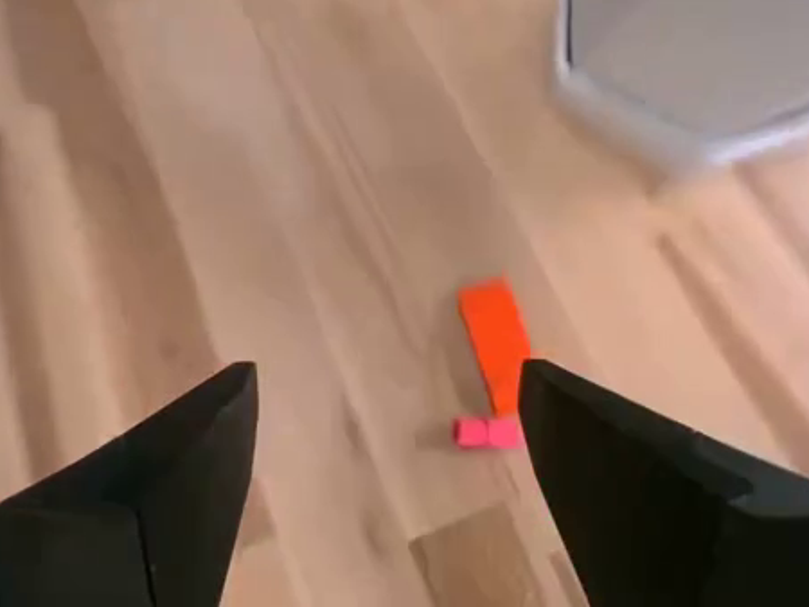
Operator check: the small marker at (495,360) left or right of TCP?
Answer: right
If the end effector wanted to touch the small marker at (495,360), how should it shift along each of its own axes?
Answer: right by 4.9 centimeters; down by 5.2 centimeters; forward by 10.6 centimeters
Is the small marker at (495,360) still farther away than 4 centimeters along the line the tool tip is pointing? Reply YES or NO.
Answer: YES
